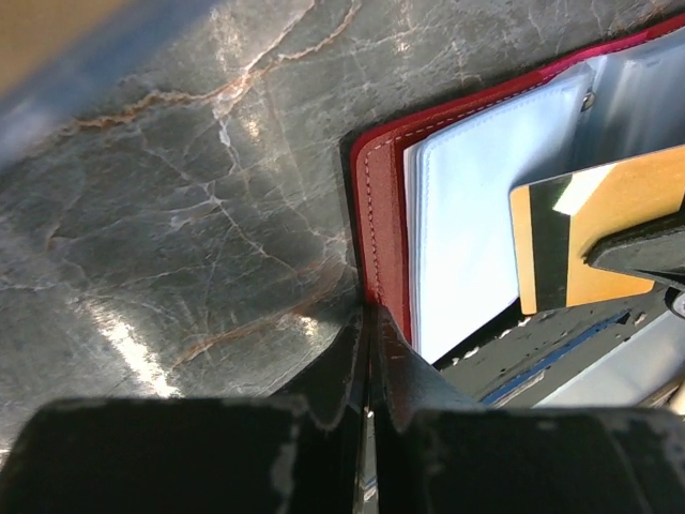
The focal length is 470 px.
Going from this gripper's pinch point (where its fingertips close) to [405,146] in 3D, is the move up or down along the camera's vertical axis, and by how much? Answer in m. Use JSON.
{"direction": "up", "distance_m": 0.046}

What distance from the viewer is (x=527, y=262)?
0.163 metres

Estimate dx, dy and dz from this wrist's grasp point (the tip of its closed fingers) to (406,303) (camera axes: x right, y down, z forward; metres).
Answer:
(0.012, -0.004, 0.001)

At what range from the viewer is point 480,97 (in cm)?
11.5

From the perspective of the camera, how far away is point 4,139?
0.076m

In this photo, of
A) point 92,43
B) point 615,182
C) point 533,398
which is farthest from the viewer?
point 533,398

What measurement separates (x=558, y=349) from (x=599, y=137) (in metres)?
0.166

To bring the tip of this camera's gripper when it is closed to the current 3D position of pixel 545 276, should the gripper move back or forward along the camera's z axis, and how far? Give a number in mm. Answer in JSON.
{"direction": "forward", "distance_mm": 21}

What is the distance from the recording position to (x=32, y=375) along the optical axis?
10.4 centimetres

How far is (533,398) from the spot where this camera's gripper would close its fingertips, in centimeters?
20.0

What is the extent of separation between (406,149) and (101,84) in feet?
0.212

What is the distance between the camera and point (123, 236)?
0.095 meters

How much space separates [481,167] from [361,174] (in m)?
0.036

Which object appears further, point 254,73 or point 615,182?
point 615,182

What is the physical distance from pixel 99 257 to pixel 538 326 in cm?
20.9

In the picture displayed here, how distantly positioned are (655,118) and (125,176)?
160 mm

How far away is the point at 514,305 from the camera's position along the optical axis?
0.207m

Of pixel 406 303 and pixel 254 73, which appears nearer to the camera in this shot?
pixel 254 73

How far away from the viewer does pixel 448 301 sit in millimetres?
155

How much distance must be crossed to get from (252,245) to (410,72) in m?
0.055

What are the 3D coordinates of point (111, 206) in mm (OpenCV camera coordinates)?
(-43, -10, 91)

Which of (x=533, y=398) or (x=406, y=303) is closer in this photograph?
(x=406, y=303)

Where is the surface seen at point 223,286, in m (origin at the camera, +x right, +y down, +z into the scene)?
(-0.029, 0.007, 0.116)

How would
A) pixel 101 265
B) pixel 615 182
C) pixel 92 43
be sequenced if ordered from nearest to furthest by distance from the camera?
pixel 92 43, pixel 101 265, pixel 615 182

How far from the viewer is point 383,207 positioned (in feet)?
0.397

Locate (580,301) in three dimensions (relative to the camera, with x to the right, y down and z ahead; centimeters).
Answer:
(9.9, 1.8, 18.4)

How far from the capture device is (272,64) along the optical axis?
0.089m
